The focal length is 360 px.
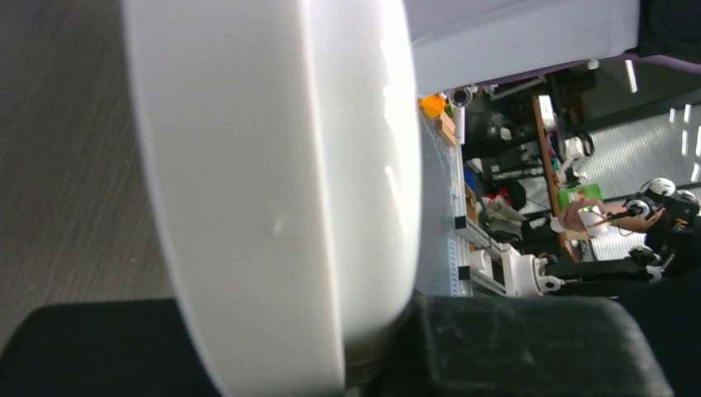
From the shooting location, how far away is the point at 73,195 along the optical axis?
0.25 m

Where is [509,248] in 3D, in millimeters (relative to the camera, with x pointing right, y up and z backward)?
(426, -132, -953)

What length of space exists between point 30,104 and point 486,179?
397.0 cm

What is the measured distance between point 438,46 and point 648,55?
161mm

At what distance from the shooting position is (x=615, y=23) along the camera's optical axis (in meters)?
0.27

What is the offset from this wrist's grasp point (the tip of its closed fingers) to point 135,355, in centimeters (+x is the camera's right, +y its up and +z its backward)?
(-1.6, 0.5, 11.8)

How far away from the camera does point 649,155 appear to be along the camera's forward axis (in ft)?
10.42

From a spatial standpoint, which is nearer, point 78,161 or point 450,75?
point 78,161

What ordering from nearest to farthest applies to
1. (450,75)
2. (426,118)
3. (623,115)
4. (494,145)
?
(450,75) < (426,118) < (494,145) < (623,115)

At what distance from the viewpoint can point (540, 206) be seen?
348.7 cm

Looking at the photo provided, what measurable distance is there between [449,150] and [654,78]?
11.465ft

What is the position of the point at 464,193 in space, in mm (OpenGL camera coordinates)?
(281, 13, -878)

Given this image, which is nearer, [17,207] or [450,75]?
[17,207]

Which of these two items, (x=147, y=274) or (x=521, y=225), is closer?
(x=147, y=274)

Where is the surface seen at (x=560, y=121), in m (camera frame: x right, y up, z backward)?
(1.641, 0.605, -2.776)

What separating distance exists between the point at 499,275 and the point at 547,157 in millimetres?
1988

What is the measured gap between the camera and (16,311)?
21.1 cm

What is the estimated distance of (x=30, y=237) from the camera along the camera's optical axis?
0.22 m

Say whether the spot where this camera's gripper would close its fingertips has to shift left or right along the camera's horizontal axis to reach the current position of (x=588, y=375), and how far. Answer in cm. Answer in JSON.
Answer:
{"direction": "right", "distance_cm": 2.4}

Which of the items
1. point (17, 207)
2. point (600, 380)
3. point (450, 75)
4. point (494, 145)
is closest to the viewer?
point (600, 380)

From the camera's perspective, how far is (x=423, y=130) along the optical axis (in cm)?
77.1

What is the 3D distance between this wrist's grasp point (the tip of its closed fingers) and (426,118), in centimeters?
70.6

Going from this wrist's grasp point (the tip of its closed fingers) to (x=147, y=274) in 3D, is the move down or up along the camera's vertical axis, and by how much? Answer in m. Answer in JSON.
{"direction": "down", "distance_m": 0.039}

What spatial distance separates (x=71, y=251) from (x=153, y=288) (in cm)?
6.1

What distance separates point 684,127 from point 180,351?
4.27 meters

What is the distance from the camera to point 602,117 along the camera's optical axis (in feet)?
10.97

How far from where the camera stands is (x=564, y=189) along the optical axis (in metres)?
2.49
